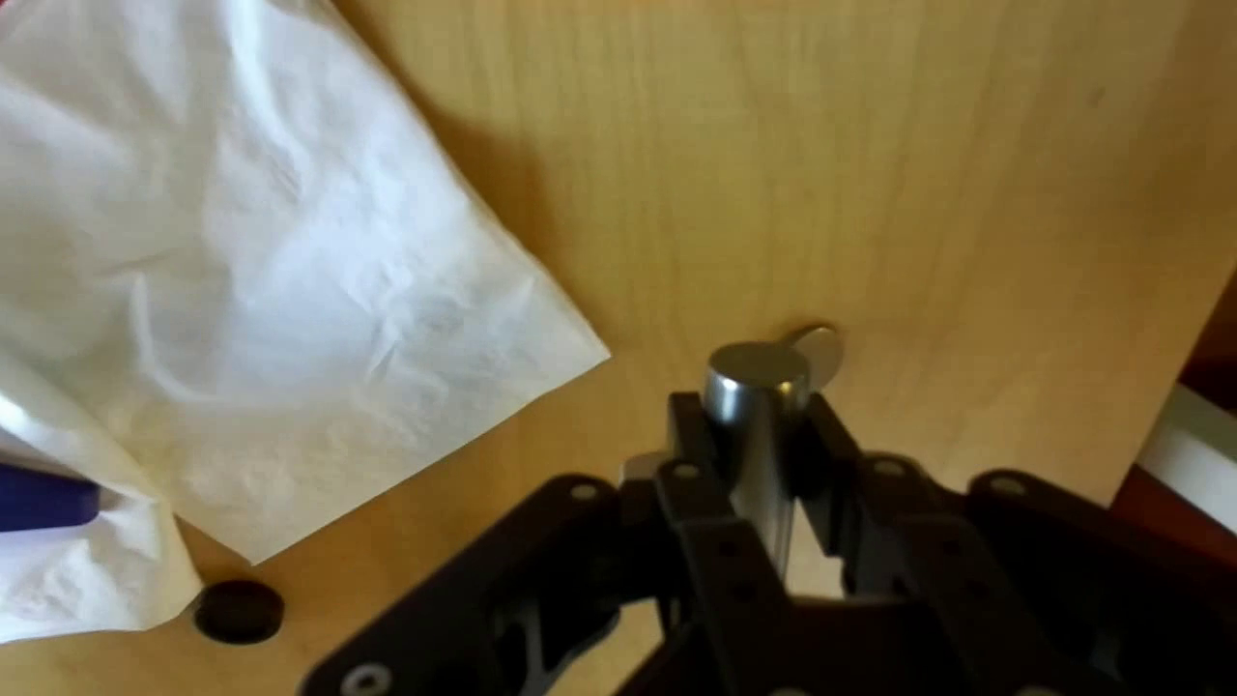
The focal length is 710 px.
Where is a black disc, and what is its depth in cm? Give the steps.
Pixel: (239, 611)
Edges: (238, 579), (238, 645)
Size in pixels = 645 − 579 = 66 px
Actual size ≈ 2.7 cm
Depth = focal length × actual size / size in pixels = 710 × 2.7 / 66 = 29.0 cm
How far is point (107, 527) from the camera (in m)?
0.249
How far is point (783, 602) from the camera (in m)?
0.087
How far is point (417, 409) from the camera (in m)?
0.238
